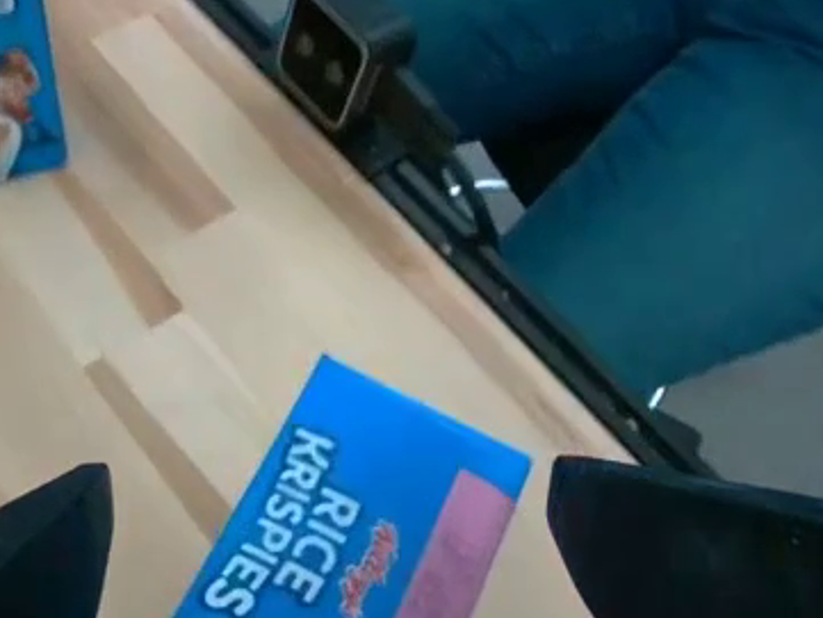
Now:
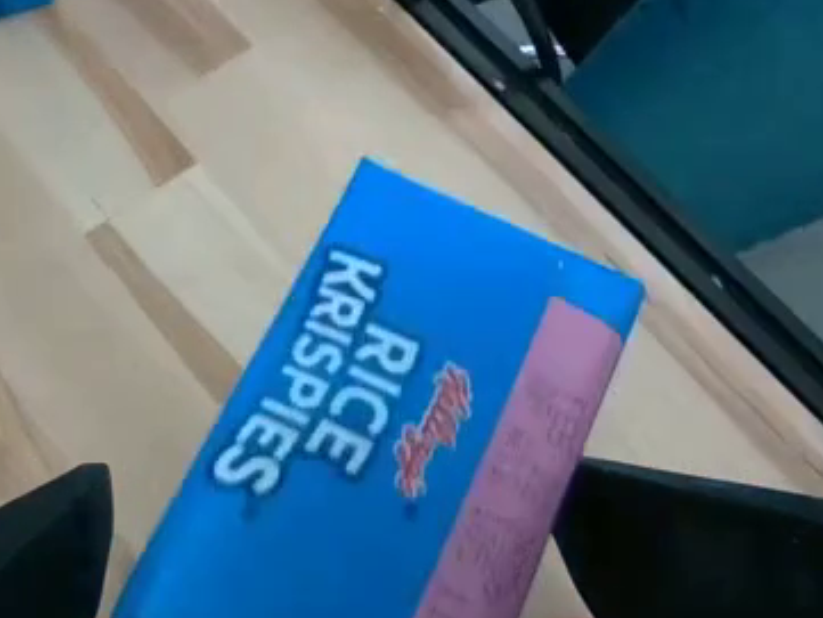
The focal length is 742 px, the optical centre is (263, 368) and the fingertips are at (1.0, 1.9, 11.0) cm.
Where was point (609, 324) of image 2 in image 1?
[503, 491]
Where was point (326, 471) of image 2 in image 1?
[289, 600]
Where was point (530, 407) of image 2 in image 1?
[442, 554]
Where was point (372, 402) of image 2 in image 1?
[324, 548]
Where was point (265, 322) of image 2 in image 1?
[244, 478]
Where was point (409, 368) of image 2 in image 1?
[352, 522]
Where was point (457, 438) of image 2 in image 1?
[386, 578]
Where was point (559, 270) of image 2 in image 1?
[466, 447]
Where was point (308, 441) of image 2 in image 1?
[276, 576]
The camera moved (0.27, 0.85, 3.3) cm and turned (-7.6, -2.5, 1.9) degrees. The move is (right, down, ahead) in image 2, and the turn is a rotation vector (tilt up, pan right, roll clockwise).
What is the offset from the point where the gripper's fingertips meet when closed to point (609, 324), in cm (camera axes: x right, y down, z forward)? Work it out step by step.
Match in image 1: (503, 491)
Lens distortion: small
With the camera's turn undone = (503, 491) rotated by (7.6, 2.5, -1.9) degrees = (538, 384)
Disparity in x = 538 - 609 = -71 px
Pixels from centre = 538 - 263 = 275 px
Depth = (focal length · move right - pixels from centre · move ahead) / disparity = (742 · 0.27 - 275 · 3.3) / (-71) = (200.34 - 907.5) / (-71) = -707.16 / (-71) = 10.0 cm
Right of the camera = (x - centre x) · depth / focal length = (609 - 263) · 10.0 / 742 = 4.7 cm
Down from the camera = (y - centre y) · depth / focal length = (324 - 368) · 10.0 / 742 = -0.6 cm
Offset = (right, down, depth) - fingertips = (4.7, -0.6, 10.0) - (1.0, 1.9, 11.0) = (3.7, -2.5, -1.0) cm
Between the fingers? no
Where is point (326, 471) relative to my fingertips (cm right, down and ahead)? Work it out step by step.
Match in image 1: (289, 600)
Lens distortion: small
With the camera's turn undone = (289, 600) rotated by (7.6, 2.5, -1.9) degrees = (326, 495)
Disparity in y = 495 - 471 = 24 px
Pixels from centre = 495 - 368 = 127 px
Depth = (focal length · move down - pixels from centre · move ahead) / disparity = (742 · 0.85 - 127 · 3.3) / 24 = (630.7 - 419.1) / 24 = 211.6 / 24 = 8.8 cm
Right of the camera = (x - centre x) · depth / focal length = (326 - 263) · 8.8 / 742 = 0.7 cm
Down from the camera = (y - centre y) · depth / focal length = (471 - 368) · 8.8 / 742 = 1.2 cm
Offset = (right, down, depth) - fingertips = (0.7, 1.2, 8.8) - (1.0, 1.9, 11.0) = (-0.3, -0.7, -2.2) cm
Between the fingers? maybe
